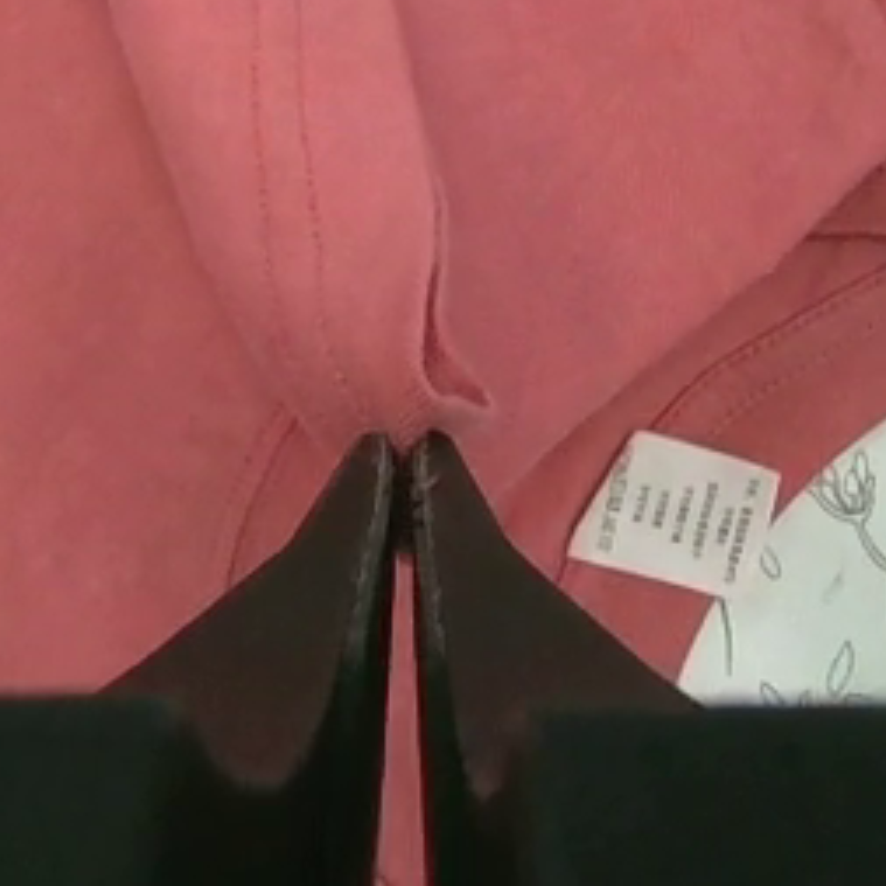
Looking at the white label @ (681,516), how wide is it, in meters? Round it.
0.03 meters.
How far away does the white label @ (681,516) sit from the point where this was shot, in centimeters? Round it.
26 centimeters.
